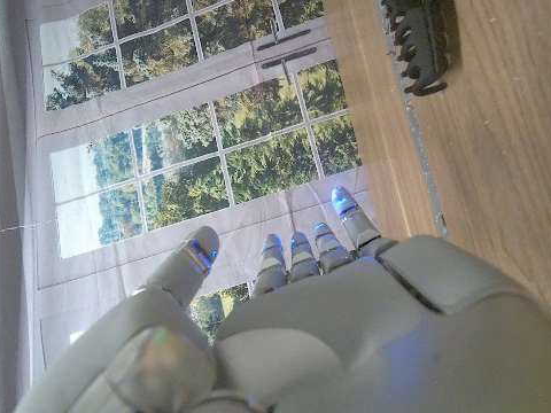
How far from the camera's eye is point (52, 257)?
58.2 centimetres

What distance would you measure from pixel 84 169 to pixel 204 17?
419 mm

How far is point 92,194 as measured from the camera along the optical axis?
1.953 ft

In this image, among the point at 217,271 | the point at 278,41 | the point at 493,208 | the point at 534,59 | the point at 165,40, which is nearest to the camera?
the point at 534,59

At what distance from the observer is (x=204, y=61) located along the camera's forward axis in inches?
23.78

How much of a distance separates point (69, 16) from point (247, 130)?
1.796 ft

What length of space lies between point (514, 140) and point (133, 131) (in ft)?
2.17

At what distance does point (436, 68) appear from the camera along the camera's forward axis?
0.17m

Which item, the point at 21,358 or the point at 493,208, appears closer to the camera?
the point at 493,208

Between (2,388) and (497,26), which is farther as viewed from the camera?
(2,388)

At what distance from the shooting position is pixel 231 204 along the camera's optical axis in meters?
0.54

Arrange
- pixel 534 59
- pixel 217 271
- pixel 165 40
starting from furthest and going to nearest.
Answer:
pixel 165 40 > pixel 217 271 > pixel 534 59

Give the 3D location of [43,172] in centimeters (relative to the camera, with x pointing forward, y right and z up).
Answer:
(62.2, -51.9, 6.9)

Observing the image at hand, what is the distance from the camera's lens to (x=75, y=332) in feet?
1.80

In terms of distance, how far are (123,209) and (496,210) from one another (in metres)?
0.63

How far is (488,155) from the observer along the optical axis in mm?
159

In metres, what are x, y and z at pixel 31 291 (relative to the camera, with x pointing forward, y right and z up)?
(0.575, -0.507, -0.166)

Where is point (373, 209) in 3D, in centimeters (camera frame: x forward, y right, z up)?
(49.3, 19.5, -0.6)

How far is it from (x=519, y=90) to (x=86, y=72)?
0.81 metres

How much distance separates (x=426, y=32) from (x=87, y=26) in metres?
0.81

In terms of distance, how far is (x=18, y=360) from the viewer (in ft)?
1.82

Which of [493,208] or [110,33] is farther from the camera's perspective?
[110,33]

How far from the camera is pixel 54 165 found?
0.62 m
